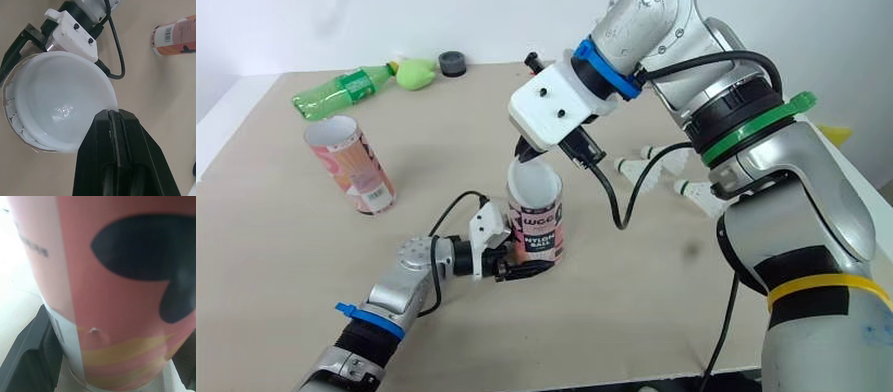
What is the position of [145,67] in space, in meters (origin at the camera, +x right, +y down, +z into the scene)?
(0.100, -0.064, 0.333)

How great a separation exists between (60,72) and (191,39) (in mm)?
252

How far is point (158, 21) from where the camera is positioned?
1.097 feet

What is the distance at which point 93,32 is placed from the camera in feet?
0.69

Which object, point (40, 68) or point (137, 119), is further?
point (40, 68)

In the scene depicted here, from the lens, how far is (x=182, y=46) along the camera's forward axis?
0.28 meters

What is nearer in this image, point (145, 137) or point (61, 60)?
point (145, 137)

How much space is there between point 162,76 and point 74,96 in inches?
11.93

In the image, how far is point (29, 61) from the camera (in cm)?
10.6

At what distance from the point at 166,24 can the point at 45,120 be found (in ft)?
1.01

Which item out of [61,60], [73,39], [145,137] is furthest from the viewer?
[73,39]

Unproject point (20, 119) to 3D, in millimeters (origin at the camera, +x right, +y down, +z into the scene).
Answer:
(-59, 17, 121)

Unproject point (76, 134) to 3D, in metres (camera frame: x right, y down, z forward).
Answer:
(-0.016, 0.028, 0.122)

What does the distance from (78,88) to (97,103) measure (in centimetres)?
1.7

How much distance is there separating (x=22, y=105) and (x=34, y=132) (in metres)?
0.02

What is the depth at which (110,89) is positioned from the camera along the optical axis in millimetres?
108

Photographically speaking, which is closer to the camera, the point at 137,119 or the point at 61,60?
the point at 137,119

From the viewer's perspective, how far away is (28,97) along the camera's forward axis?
0.380ft

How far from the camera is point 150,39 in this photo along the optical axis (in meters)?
0.33

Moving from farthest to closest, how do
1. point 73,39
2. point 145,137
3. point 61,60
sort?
point 73,39, point 61,60, point 145,137

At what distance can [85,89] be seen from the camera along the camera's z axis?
0.11 metres

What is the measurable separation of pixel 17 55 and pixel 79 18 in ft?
0.28

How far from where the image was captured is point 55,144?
12.1 cm
